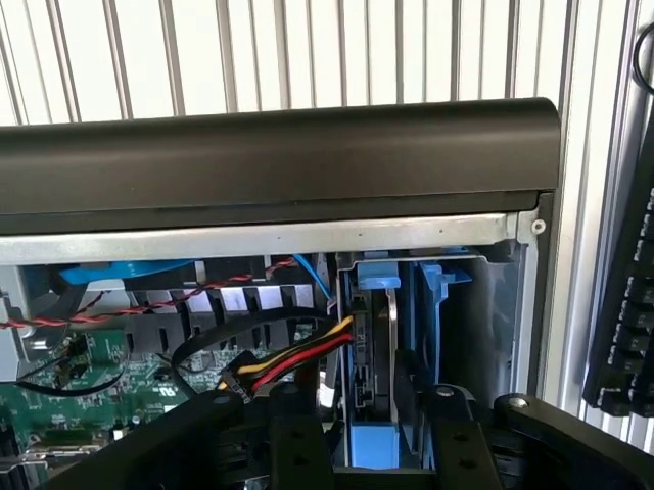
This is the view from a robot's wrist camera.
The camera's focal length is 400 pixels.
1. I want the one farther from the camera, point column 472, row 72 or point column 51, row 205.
point column 472, row 72
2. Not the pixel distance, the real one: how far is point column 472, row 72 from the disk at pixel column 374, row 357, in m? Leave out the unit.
0.225
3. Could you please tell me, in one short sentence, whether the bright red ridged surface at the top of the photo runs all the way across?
The ridged surface does run across the top, but it is whitish-silver rather than bright red.
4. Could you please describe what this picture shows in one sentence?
An opened desktop computer case with wires and blue plastic drive holders inside lies on a ridged, light-coloured surface, with black gripper parts at the bottom of the view.
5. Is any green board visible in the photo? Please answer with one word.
Yes
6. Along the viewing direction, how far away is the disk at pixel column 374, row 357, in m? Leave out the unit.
0.174
